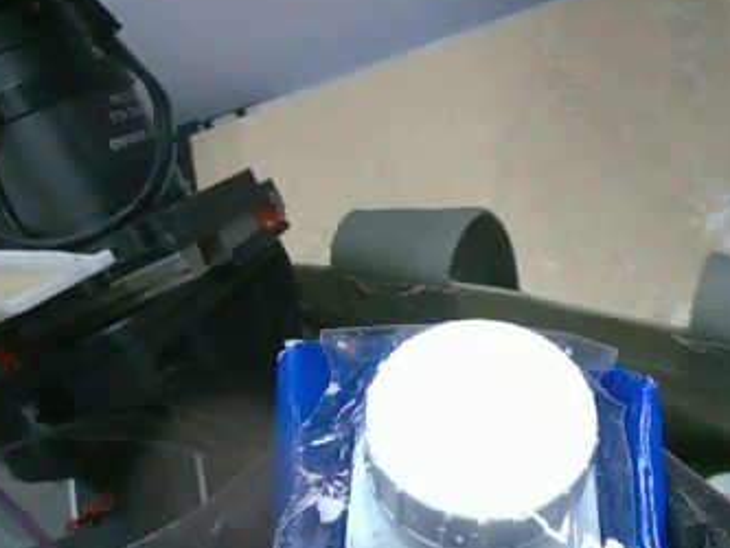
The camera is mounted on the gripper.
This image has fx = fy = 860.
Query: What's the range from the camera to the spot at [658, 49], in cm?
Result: 63.5 cm
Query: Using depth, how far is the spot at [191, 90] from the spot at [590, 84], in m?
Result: 0.327 m
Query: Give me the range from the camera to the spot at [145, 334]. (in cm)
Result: 20.0 cm
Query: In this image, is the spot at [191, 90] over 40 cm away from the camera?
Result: yep
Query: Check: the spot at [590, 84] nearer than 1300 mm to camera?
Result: yep
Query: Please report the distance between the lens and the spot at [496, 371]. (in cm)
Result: 10.6 cm
